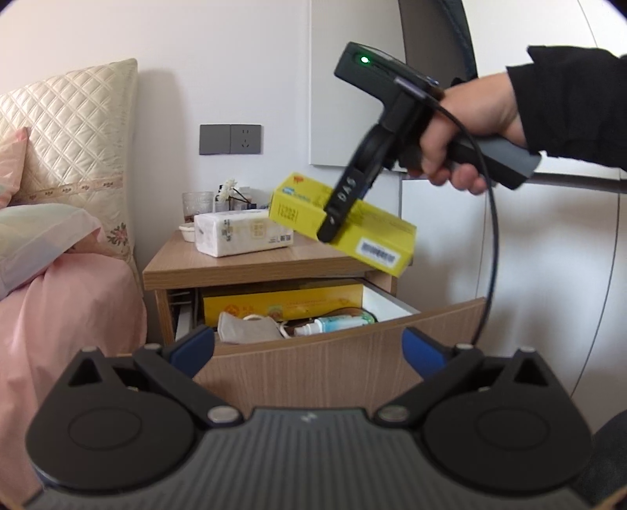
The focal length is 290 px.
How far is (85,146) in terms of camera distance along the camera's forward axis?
0.475 m

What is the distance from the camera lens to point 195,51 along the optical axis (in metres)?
0.619

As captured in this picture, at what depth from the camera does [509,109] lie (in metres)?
0.156

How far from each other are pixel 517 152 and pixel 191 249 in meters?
0.457

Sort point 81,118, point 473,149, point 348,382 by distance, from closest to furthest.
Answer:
point 473,149, point 348,382, point 81,118

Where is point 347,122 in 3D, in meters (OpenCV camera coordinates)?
(0.107, -0.416, 0.799)

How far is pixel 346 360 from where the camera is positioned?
240mm

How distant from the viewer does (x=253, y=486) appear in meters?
0.038

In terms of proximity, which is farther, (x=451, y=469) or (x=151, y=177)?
(x=151, y=177)

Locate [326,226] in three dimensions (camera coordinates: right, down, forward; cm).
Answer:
(1.2, -2.8, 23.2)

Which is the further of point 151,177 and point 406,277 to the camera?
point 406,277

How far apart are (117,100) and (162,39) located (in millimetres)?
267

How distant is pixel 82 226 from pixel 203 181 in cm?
38.5

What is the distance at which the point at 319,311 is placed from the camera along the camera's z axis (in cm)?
47.6

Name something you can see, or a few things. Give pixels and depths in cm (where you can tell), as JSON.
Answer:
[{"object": "white tissue pack", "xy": [243, 233], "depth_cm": 40.2}, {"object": "wall socket", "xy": [231, 139], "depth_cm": 72.2}, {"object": "wooden drawer", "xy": [352, 353], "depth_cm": 24.1}, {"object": "glass", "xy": [197, 206]}, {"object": "grey face mask", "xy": [250, 327], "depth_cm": 37.7}, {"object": "small spray bottle", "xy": [333, 325]}]

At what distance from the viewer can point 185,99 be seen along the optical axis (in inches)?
25.60

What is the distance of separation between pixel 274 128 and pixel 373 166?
2.148 ft

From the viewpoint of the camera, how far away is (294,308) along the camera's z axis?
45.4 cm
